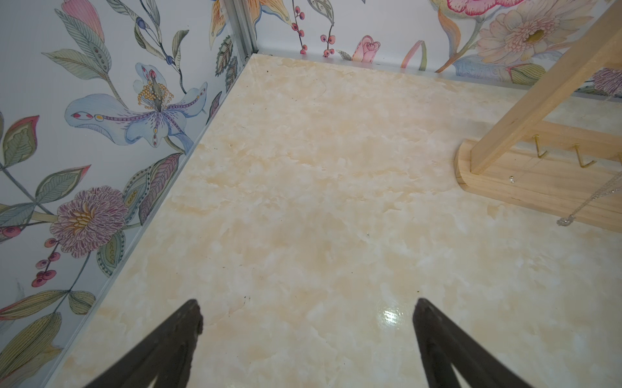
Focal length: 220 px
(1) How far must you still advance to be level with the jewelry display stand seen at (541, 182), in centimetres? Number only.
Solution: 21.5
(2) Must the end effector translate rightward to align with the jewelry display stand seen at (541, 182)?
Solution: yep
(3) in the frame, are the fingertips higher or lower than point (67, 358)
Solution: higher
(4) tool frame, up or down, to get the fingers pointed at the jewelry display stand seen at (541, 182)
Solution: down
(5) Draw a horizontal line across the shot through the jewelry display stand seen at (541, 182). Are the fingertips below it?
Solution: yep
